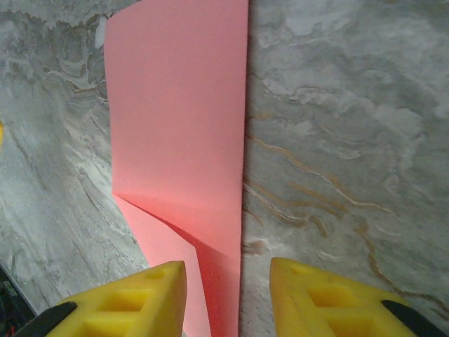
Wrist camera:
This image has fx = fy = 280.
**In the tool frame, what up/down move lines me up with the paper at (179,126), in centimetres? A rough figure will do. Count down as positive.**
-3

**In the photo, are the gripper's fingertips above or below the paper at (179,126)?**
below

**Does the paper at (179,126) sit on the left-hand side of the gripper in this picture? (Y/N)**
Y

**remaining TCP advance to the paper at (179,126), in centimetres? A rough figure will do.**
6

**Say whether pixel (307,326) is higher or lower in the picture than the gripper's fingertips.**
lower

